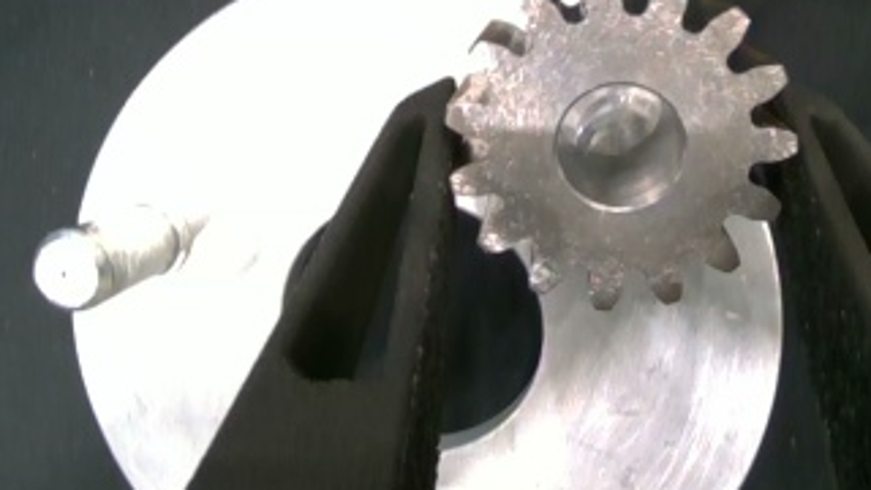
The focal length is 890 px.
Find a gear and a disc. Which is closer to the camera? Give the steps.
Gear: at (602, 121), depth ≈ 10.6 cm
Disc: at (613, 455), depth ≈ 16.2 cm
Depths: 10.6 < 16.2
Closer: gear
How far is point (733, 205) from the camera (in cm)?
10.5
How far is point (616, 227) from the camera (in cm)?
10.6
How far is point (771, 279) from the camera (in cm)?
15.3
